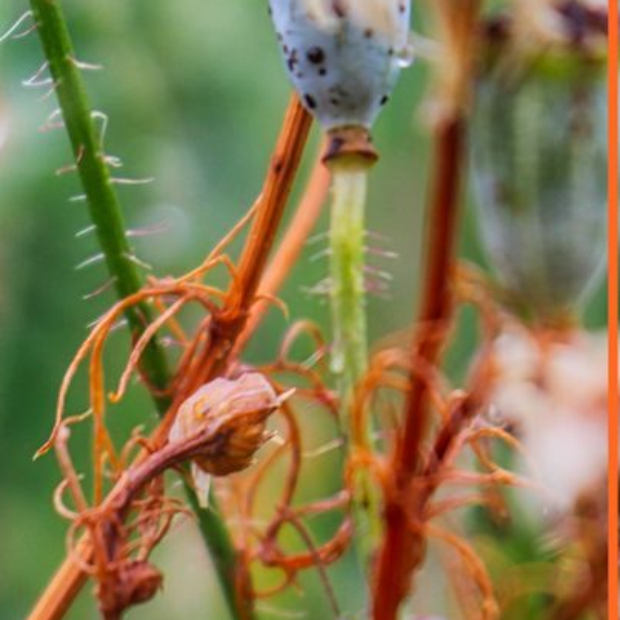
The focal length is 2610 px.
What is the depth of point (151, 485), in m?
0.149
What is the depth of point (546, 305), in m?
0.146
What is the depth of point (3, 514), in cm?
40.4
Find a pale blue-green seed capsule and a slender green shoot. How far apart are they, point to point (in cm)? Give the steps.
Pale blue-green seed capsule: at (545, 166), depth: about 14.5 cm
Slender green shoot: at (137, 319), depth: about 16.1 cm
Gap in the image plane: about 2.3 cm
Depth gap = 16.1 - 14.5 = 1.6 cm
Total distance = sqrt(gap in the image plane^2 + depth gap^2) = sqrt(2.3^2 + 1.6^2) = 2.8 cm
